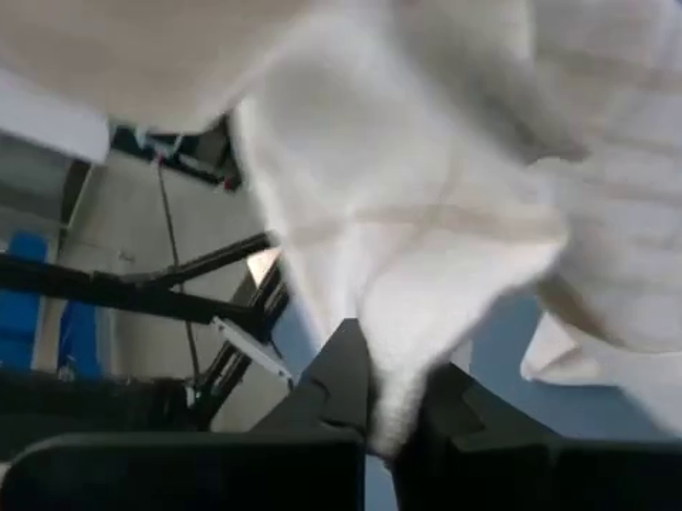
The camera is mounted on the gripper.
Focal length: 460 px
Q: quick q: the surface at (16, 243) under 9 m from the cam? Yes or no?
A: Yes
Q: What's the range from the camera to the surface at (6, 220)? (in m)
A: 4.145 m
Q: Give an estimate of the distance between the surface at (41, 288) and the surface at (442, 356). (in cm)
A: 63.6 cm
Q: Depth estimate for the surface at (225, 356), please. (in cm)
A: 86.4 cm
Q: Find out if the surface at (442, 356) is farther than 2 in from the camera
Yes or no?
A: Yes
